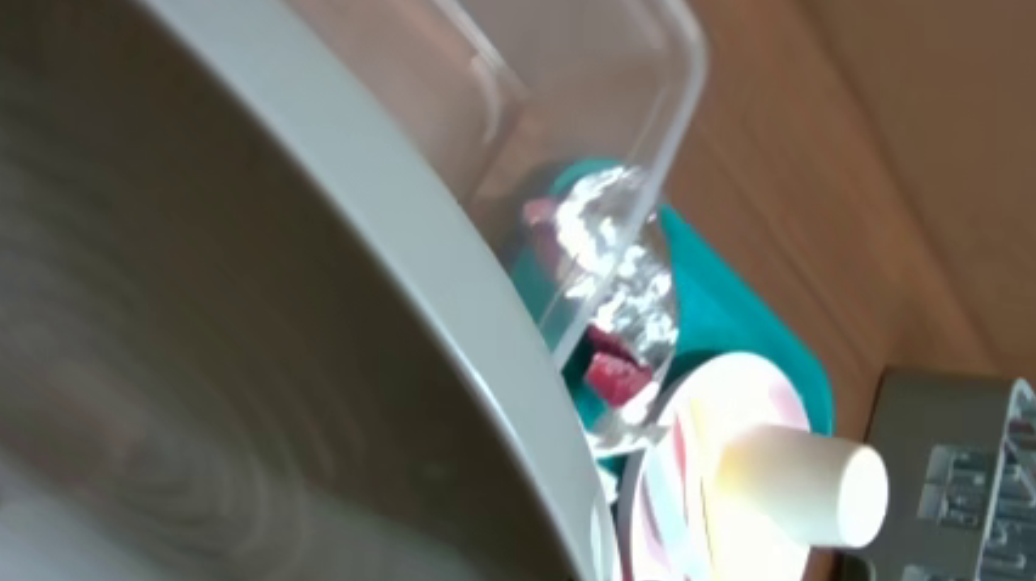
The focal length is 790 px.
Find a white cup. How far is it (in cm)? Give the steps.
Position in the image: (811, 477)
Opposite edges: (721, 465), (886, 507)
Span in the image = √((886 − 721)² + (507 − 465)²) = 170 px
Actual span ≈ 9.7 cm
Distance = focal length × actual span ÷ span in the image = 790 × 9.7 ÷ 170 = 45.1 cm
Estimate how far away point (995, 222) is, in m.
0.684
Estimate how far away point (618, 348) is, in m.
0.376
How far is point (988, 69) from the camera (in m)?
0.563
